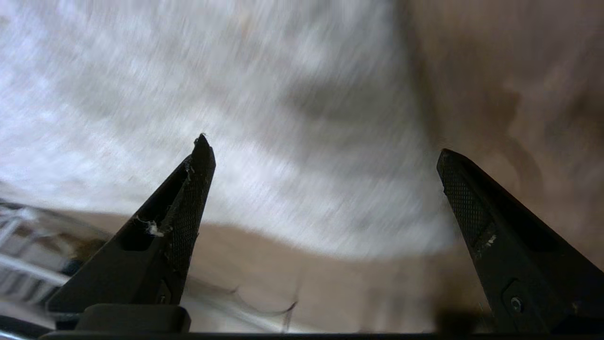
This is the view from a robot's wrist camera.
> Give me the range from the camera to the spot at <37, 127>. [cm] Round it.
Roughly 33 centimeters.
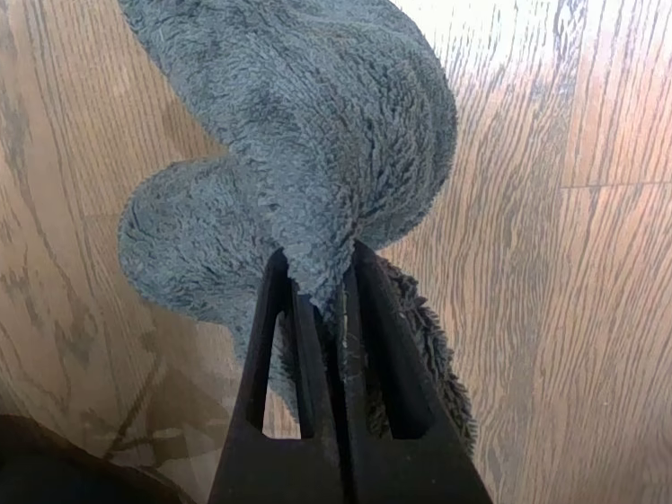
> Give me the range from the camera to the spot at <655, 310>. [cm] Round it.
Roughly 54 centimeters.
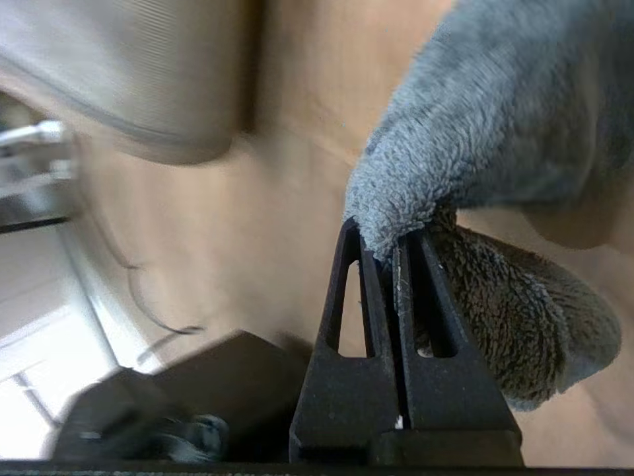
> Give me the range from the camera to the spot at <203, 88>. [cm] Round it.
Roughly 32 centimeters.
